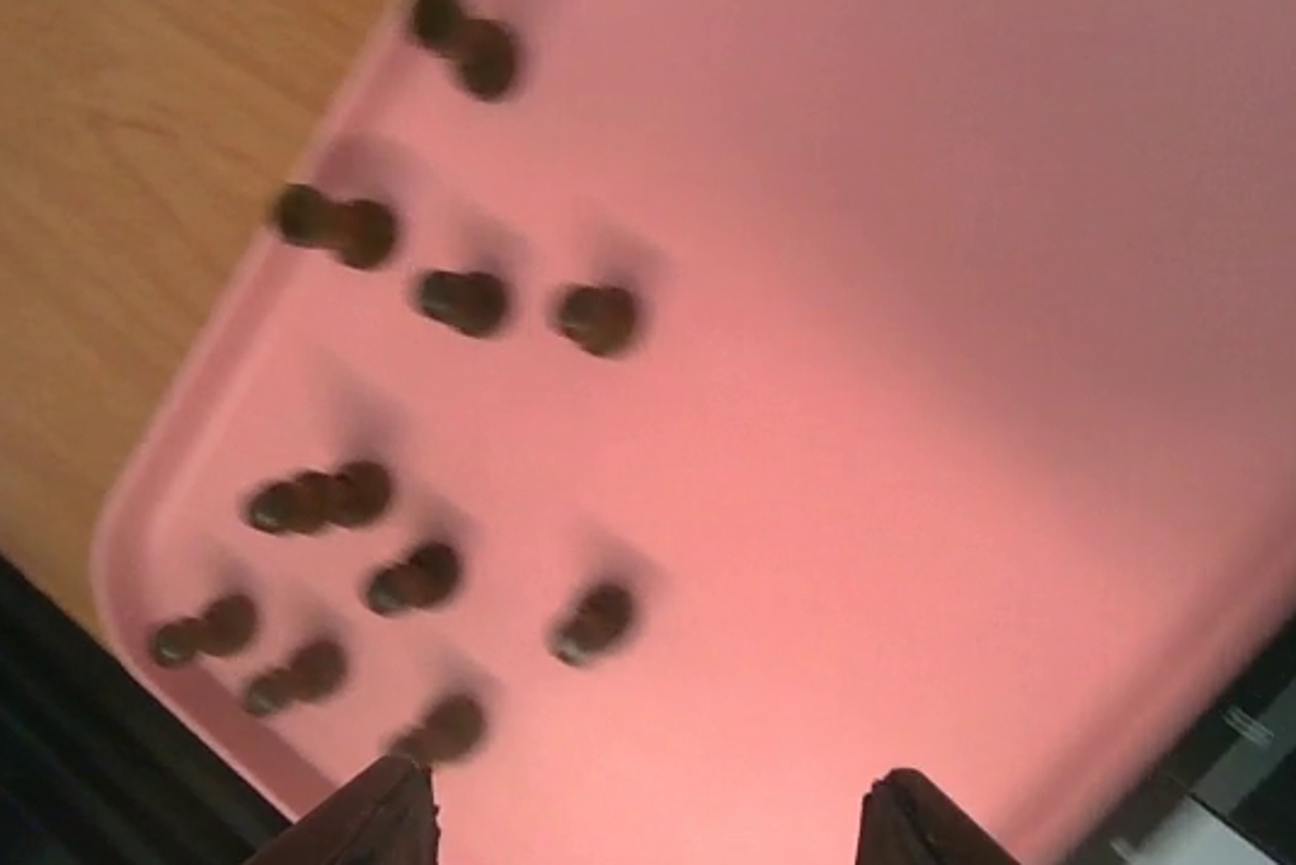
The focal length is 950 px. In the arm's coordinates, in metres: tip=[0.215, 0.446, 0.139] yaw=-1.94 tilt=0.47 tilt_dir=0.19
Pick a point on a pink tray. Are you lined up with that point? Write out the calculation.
Pink tray: at (1008, 209)
Where the gripper would land: (800, 606)
Gap right in the picture: about 0.042 m
Gap up in the picture: about 0.084 m
Picture right, in the arm's axes = (cos(yaw), sin(yaw)) = (cos(-1.94), sin(-1.94)) = (-0.361, -0.933)
Picture up, in the arm's axes = (-sin(yaw), cos(yaw)) = (0.933, -0.361)
Move = gap right * picture right + gap up * picture up = 0.042 * (-0.361, -0.933) + 0.084 * (0.933, -0.361) = (0.063, -0.070) m
Goal = tip + move = (0.215, 0.446) + (0.063, -0.070) = (0.278, 0.376) m
Length of the move = sqrt(0.063^2 + (-0.070)^2) = 0.094 m
Lined up (within 0.02 m)? 0.094 >= 0.02, so no
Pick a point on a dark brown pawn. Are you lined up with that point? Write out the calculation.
Dark brown pawn: at (357, 228)
Where the gripper would land: (800, 606)
Gap right in the picture: about -0.098 m
Gap up in the picture: about 0.084 m
Picture right, in the arm's axes = (cos(yaw), sin(yaw)) = (cos(-1.94), sin(-1.94)) = (-0.361, -0.933)
Picture up, in the arm's axes = (-sin(yaw), cos(yaw)) = (0.933, -0.361)
Move = gap right * picture right + gap up * picture up = -0.098 * (-0.361, -0.933) + 0.084 * (0.933, -0.361) = (0.114, 0.061) m
Goal = tip + move = (0.215, 0.446) + (0.114, 0.061) = (0.329, 0.507) m
Length of the move = sqrt(0.114^2 + 0.061^2) = 0.129 m
Lined up (within 0.02 m)? 0.129 >= 0.02, so no
